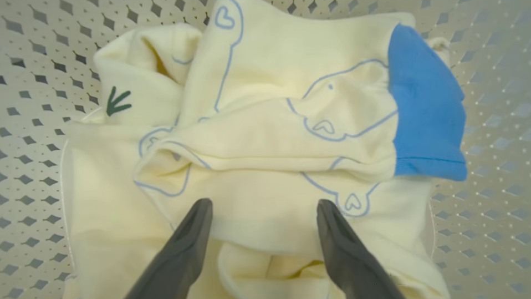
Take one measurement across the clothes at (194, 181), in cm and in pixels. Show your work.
Actual size ≈ 19.7 cm
Edges: (61, 181), (431, 181)
Size in the image = 431 - 61 = 370 px
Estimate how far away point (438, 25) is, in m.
0.13
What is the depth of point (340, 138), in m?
0.11
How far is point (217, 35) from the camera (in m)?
0.13
